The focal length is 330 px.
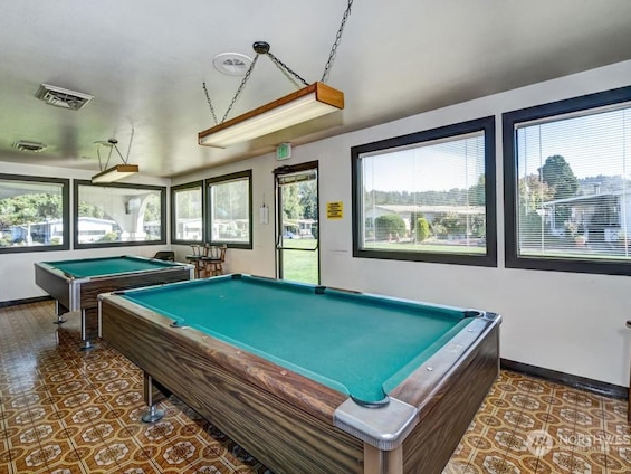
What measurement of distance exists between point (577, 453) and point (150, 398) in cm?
262

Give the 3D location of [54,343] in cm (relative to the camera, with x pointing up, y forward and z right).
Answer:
(-120, 359, -294)

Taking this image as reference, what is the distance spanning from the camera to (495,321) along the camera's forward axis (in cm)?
169

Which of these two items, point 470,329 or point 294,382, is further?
point 470,329

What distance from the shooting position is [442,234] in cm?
353

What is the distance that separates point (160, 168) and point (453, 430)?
630 cm

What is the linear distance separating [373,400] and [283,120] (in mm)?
1687

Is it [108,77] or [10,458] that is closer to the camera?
[10,458]

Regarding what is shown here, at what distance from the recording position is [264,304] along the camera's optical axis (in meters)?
2.14

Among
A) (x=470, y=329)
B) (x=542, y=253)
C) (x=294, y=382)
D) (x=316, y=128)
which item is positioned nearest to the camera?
(x=294, y=382)

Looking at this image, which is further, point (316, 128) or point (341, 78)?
point (316, 128)

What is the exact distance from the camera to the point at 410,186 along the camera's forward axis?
3765 mm

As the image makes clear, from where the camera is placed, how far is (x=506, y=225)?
304cm

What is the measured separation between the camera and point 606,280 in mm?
2614

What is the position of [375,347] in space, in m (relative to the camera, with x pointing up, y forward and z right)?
(-0.47, 1.42, 0.25)

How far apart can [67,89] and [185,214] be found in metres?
4.64

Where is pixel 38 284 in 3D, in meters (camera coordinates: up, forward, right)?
(-0.64, 4.27, -3.71)

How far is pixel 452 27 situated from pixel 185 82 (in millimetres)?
1915

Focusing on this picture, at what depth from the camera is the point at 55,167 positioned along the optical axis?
5699 millimetres

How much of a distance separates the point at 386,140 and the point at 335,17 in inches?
83.1

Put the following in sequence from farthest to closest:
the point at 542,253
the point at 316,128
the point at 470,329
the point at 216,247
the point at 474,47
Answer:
1. the point at 216,247
2. the point at 316,128
3. the point at 542,253
4. the point at 474,47
5. the point at 470,329

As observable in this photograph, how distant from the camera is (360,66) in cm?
244

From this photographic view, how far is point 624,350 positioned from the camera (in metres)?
2.56
